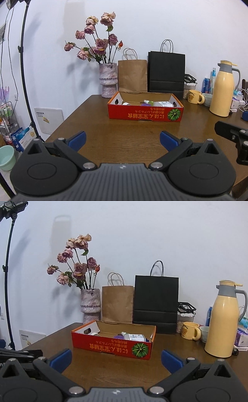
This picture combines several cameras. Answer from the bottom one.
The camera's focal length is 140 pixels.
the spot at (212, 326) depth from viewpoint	47.7 centimeters
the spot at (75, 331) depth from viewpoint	54.7 centimeters
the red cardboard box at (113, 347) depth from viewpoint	48.4 centimeters
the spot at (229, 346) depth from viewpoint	41.8 centimeters
